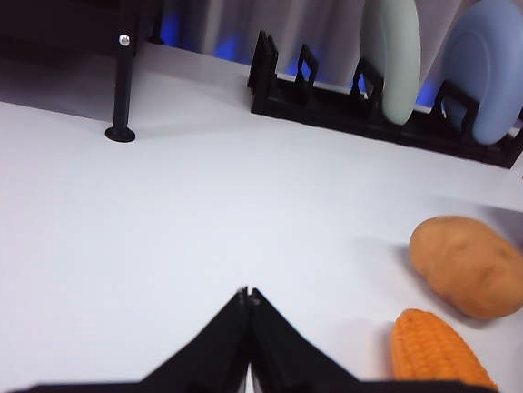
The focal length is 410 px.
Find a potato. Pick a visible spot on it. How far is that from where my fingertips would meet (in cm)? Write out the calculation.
Where the fingertips would meet: pixel (248, 302), depth ≈ 13.3 cm
Potato: pixel (470, 266), depth ≈ 28.6 cm
Ahead = object depth − fingertip depth = 28.6 − 13.3 = 15.3 cm
Right of the fingertips ≈ 15.4 cm
Down from the fingertips ≈ 0.6 cm
Distance = √(ahead² + right² + down²) = √(15.3² + 15.4² + 0.6²) = 21.7 cm
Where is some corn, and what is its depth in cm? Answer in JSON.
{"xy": [428, 350], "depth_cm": 22.6}
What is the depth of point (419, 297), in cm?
32.7
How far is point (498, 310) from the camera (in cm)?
28.4
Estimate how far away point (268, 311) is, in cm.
11.1
